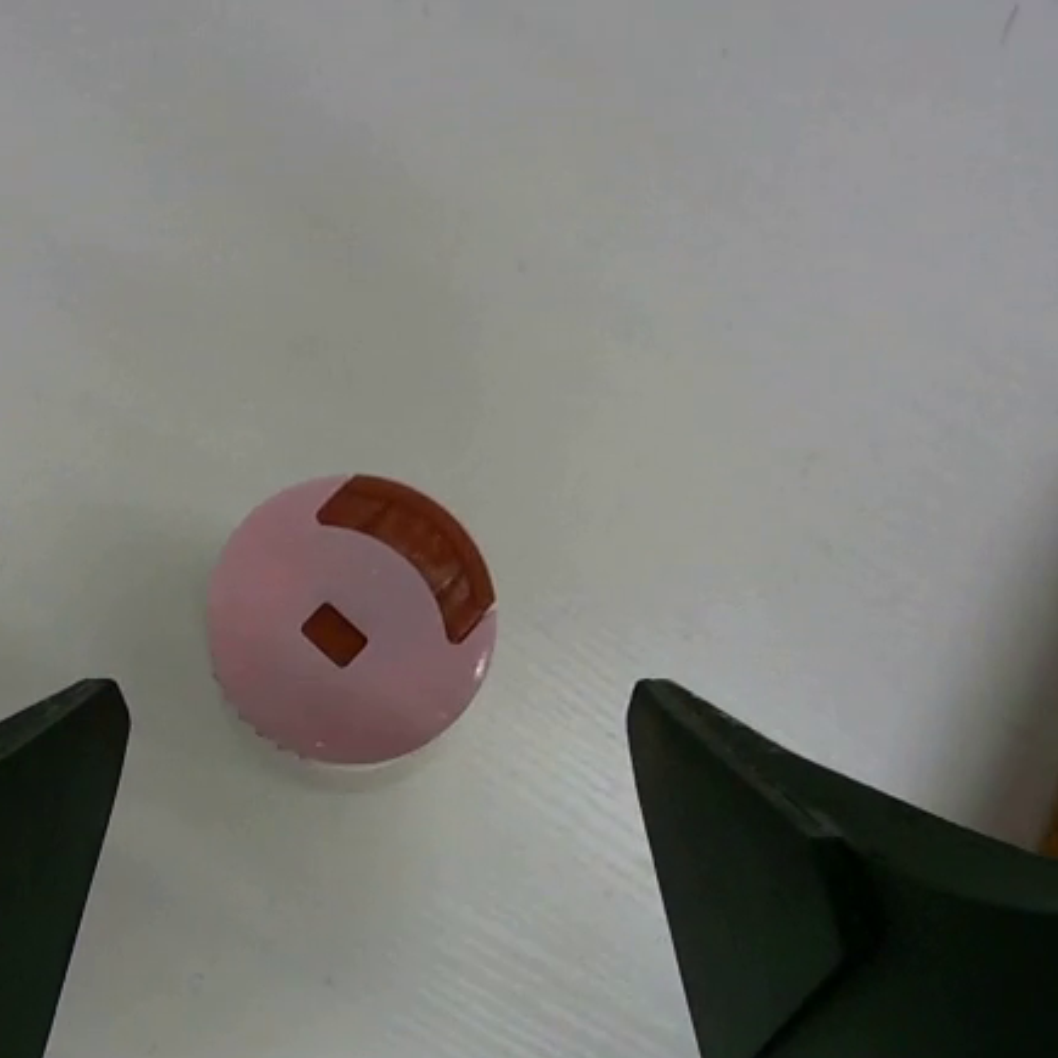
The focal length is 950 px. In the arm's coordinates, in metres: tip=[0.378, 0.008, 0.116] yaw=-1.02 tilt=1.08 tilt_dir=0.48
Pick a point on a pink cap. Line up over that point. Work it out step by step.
Pink cap: at (353, 597)
Where the gripper would land: (372, 702)
Offset right in the picture ≈ -0.003 m
Offset up in the picture ≈ 0.016 m
Picture right, in the arm's axes = (cos(yaw), sin(yaw)) = (cos(-1.02), sin(-1.02)) = (0.523, -0.852)
Picture up, in the arm's axes = (-sin(yaw), cos(yaw)) = (0.852, 0.523)
Move = offset right × picture right + offset up × picture up = -0.003 × (0.523, -0.852) + 0.016 × (0.852, 0.523) = (0.012, 0.011) m
Goal = tip + move = (0.378, 0.008) + (0.012, 0.011) = (0.390, 0.019) m
Distance to move = √(0.012² + 0.011²) = 0.016 m
Lined up to begin with (within 0.02 m)? 0.016 < 0.02, so yes
